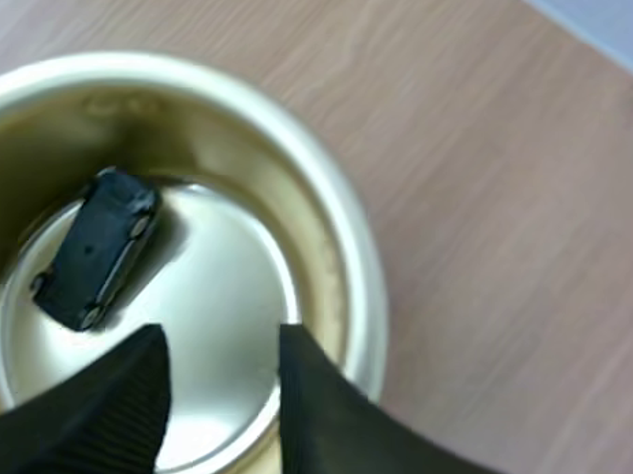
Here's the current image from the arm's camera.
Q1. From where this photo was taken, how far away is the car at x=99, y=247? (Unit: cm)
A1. 19.9 cm.

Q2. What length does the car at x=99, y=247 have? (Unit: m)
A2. I'd guess 0.062 m.

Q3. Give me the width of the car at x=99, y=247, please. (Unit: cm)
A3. The car at x=99, y=247: about 2.8 cm.

